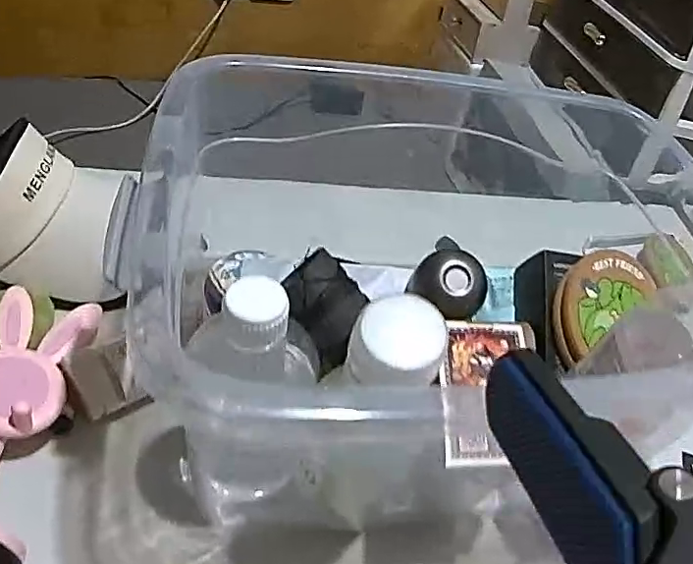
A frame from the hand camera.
<question>Next: the point at [293, 428] or the point at [610, 258], which is closer to the camera?</question>
<answer>The point at [293, 428].</answer>
<question>Next: the point at [112, 102] or the point at [141, 336], which is closer to the camera?</question>
<answer>The point at [141, 336].</answer>
<question>Next: the point at [242, 474] or the point at [544, 433], which is closer to the camera?</question>
<answer>The point at [544, 433].</answer>
<question>Find the distance between the point at [528, 145] and the camera. Give it in meters.</question>
<answer>0.442 m.</answer>
<question>how far away is the point at [293, 428] from the point at [112, 102]
Give it in meters.</question>
<answer>0.976 m.</answer>
